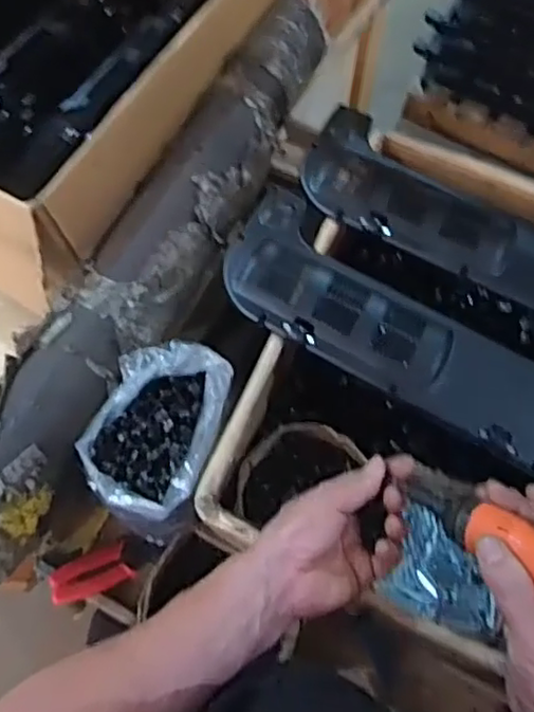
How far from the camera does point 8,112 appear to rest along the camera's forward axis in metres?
0.929

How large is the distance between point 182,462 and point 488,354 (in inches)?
13.84

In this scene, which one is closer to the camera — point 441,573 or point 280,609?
point 280,609

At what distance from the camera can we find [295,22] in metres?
0.898

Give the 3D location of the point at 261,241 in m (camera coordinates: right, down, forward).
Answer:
(-0.005, -0.142, 0.791)

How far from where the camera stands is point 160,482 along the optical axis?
2.458 ft

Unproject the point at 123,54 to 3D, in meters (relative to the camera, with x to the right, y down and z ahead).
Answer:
(-0.213, -0.448, 0.928)

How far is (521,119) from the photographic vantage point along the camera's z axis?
169.6cm

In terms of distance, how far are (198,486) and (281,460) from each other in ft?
0.517

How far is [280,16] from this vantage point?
0.901m

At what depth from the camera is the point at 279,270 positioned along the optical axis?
0.777 metres

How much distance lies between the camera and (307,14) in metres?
0.908

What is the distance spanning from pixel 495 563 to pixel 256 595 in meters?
0.186

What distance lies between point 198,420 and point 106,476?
0.108 metres

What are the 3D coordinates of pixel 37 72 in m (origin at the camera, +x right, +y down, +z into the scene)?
(-0.357, -0.444, 0.988)

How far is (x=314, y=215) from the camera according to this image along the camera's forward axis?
804 millimetres

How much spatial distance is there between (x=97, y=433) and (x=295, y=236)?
0.309 meters

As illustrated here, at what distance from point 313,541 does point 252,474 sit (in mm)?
258

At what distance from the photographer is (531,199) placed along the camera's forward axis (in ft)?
2.671
